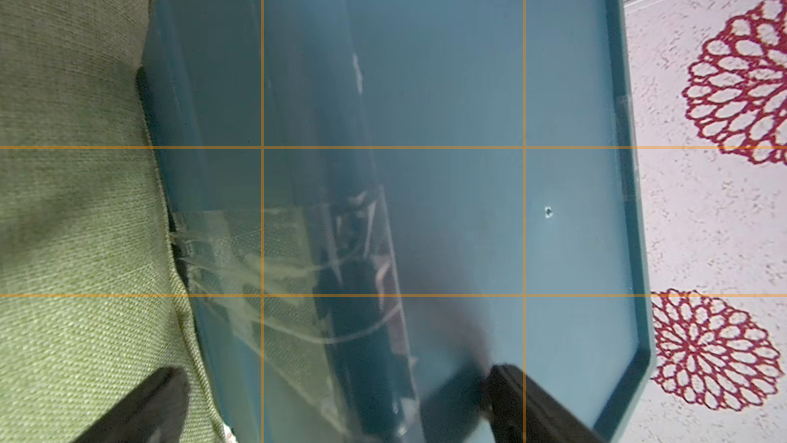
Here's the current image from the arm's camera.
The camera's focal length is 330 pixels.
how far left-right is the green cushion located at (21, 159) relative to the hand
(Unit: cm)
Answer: 11.3 cm to the left.
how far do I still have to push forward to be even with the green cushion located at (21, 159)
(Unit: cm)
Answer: That'd be 4.7 cm.
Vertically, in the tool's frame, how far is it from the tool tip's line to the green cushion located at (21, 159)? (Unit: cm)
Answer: The green cushion located at (21, 159) is 4.6 cm up.
